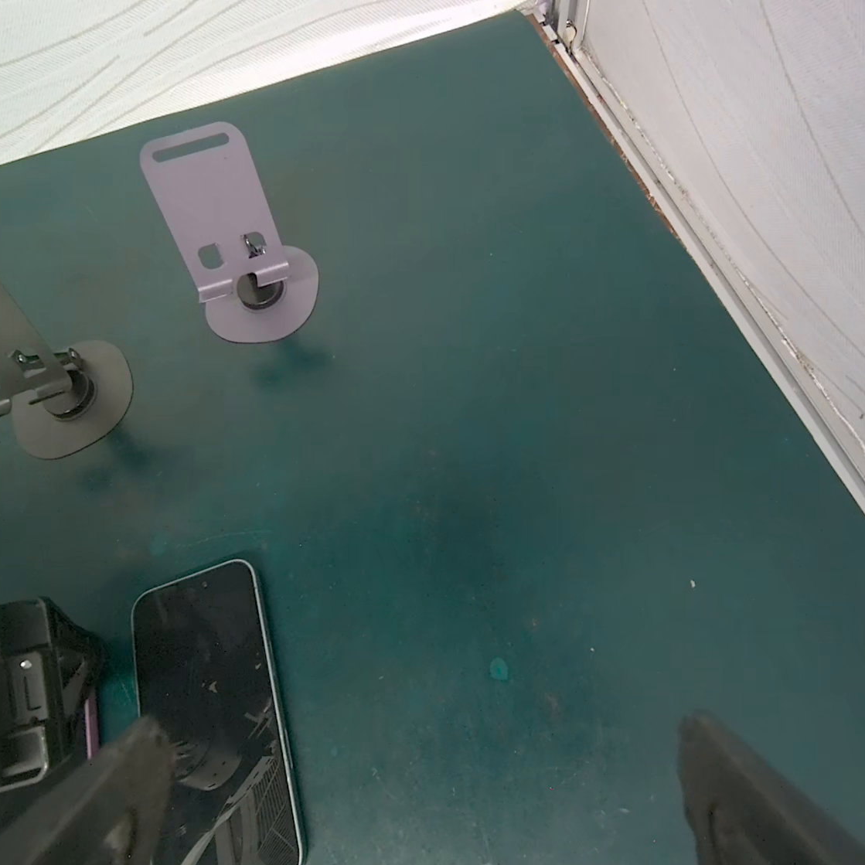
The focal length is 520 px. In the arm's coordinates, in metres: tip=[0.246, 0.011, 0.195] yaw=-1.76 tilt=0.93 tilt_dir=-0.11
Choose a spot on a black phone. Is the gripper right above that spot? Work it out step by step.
Black phone: at (229, 852)
Spot straight below the gripper: (455, 729)
Gap right in the image ≈ -0.108 m
Gap up in the image ≈ -0.048 m
Image right, in the arm's axes = (cos(yaw), sin(yaw)) = (cos(-1.76), sin(-1.76)) = (-0.188, -0.982)
Image up, in the arm's axes = (-sin(yaw), cos(yaw)) = (0.982, -0.188)
Move = gap right · image right + gap up · image up = -0.108 · (-0.188, -0.982) + (-0.048) · (0.982, -0.188) = (-0.027, 0.115) m
Goal = tip + move = (0.246, 0.011) + (-0.027, 0.115) = (0.219, 0.126) m
Distance to move = √((-0.027)² + 0.115²) = 0.118 m
Lined up (within 0.02 m)? 0.118 ≥ 0.02, so no
